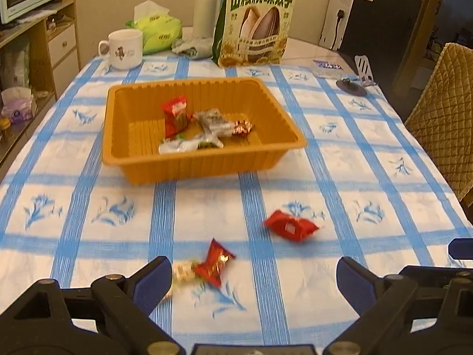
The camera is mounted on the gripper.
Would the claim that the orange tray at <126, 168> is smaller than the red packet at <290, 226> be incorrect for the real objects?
yes
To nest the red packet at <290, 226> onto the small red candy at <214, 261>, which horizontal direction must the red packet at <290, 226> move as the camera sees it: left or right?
left
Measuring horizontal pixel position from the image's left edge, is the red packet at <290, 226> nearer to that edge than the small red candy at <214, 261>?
no
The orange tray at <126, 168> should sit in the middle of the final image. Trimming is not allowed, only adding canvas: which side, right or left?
left
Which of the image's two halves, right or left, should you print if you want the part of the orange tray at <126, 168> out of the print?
right
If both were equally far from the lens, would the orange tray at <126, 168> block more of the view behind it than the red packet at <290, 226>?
yes
